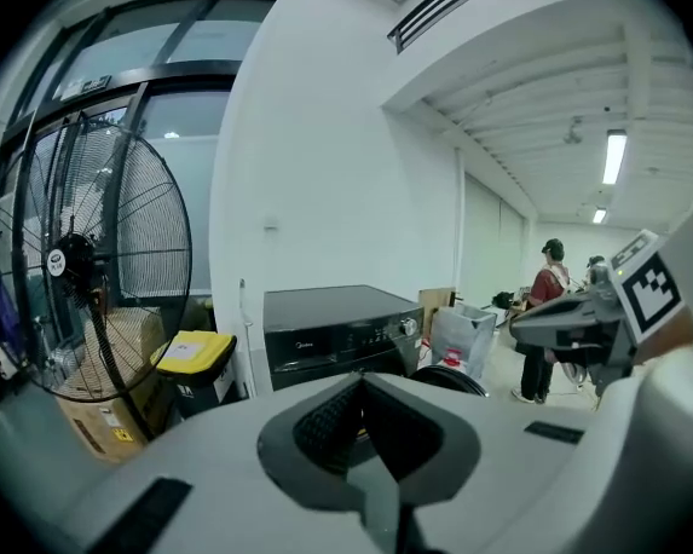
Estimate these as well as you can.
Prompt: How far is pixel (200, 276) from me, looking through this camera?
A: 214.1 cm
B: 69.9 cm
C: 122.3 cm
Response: C: 122.3 cm

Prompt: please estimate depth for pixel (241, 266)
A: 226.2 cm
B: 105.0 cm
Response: B: 105.0 cm

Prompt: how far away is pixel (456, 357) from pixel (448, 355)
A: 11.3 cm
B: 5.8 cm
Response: B: 5.8 cm

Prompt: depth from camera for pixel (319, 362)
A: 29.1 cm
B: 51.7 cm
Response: B: 51.7 cm

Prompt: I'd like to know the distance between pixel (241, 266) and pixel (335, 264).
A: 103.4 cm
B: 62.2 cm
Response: B: 62.2 cm

